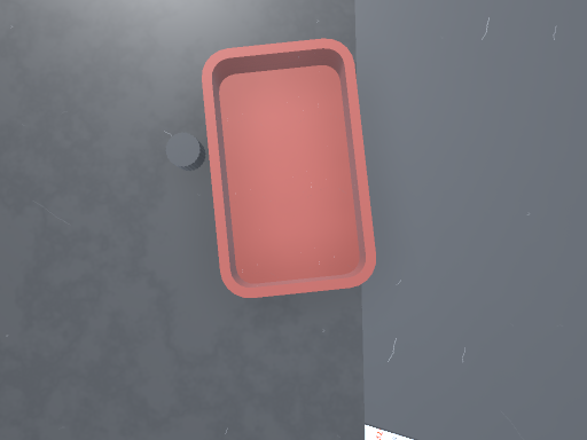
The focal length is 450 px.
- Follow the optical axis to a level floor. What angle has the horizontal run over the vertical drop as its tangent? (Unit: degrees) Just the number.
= 3
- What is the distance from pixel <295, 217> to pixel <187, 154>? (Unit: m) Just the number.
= 0.094
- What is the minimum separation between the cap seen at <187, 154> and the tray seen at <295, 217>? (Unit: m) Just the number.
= 0.008
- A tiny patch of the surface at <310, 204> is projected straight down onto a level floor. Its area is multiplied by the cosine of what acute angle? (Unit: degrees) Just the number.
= 0
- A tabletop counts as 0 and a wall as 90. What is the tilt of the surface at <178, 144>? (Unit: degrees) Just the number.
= 0
